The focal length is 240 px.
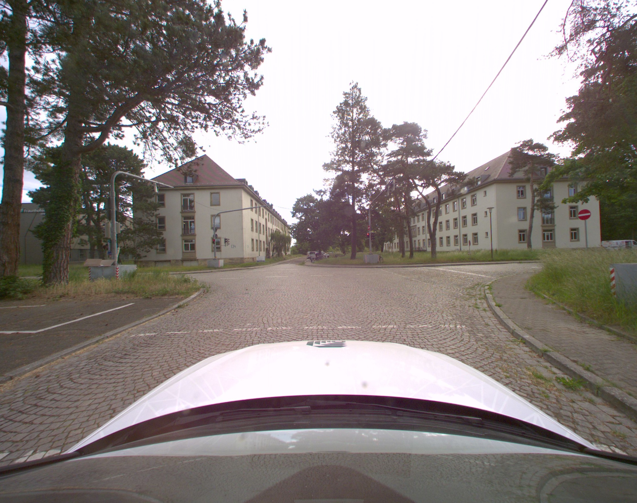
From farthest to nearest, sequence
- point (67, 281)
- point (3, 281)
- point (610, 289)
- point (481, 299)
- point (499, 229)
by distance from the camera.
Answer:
point (499, 229)
point (67, 281)
point (3, 281)
point (481, 299)
point (610, 289)

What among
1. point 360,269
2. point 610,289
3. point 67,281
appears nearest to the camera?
point 610,289

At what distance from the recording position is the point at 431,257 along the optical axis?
25056mm

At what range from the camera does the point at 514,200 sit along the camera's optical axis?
37.7m

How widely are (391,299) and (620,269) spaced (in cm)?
468

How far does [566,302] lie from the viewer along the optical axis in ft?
18.2

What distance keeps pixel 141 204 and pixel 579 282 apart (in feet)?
125

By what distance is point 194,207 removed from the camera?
36.4 metres

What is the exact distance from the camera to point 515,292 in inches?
311

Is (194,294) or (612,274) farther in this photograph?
(194,294)

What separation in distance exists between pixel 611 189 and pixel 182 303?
24.0 metres

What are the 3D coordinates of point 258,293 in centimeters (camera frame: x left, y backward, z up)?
(248, -912, -165)

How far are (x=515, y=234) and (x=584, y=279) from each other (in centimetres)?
4176

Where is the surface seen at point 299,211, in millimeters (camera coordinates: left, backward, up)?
(4383, -45308, 7301)

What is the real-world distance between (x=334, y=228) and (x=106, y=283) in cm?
2239

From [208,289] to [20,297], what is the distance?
19.1 feet

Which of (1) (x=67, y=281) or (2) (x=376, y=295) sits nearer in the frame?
(2) (x=376, y=295)

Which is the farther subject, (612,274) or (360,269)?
(360,269)

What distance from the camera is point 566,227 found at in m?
37.9

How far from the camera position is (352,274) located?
1558 centimetres

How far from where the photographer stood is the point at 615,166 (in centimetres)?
677

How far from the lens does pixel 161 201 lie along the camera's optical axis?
39.8 metres

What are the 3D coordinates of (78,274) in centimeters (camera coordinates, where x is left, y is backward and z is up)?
(1328, -1293, -130)
